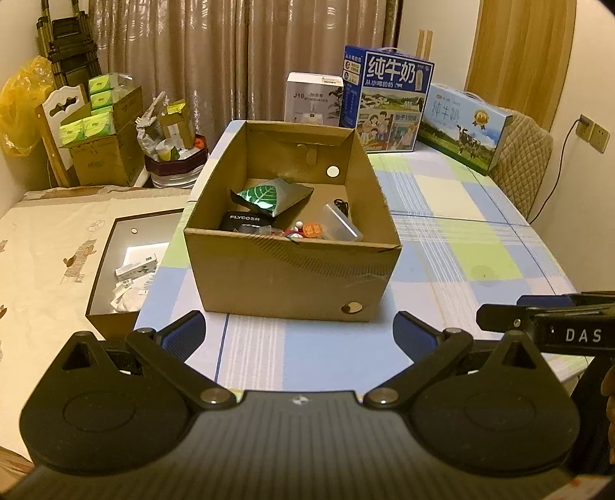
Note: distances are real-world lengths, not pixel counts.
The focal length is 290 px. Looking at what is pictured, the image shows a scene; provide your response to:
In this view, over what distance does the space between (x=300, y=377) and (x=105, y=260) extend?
0.603 m

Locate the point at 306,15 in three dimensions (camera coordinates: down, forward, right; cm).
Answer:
(-127.5, 122.9, 3.5)

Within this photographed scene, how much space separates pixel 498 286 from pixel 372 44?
4.834ft

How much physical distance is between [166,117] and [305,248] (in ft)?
3.617

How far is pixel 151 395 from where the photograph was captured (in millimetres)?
54

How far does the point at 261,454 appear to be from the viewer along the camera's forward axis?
4.2cm

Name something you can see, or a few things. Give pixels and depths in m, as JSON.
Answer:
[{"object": "checked worktop", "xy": [461, 246], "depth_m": 0.481}]

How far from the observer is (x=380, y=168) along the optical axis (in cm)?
67.7

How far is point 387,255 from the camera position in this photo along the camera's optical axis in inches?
10.62

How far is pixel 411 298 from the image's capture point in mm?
387

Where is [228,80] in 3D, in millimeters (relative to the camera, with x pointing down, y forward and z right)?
(-965, 1470, -424)

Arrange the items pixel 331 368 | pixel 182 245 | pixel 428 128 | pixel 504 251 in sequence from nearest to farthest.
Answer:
pixel 331 368 < pixel 182 245 < pixel 504 251 < pixel 428 128

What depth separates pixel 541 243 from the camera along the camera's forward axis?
50.6cm

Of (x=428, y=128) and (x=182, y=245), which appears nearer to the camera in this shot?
(x=182, y=245)

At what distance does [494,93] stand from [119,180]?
5.042 feet

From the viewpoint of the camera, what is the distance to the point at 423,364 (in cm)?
7.1

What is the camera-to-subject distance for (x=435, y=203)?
0.582 meters

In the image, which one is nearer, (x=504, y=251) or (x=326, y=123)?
(x=504, y=251)
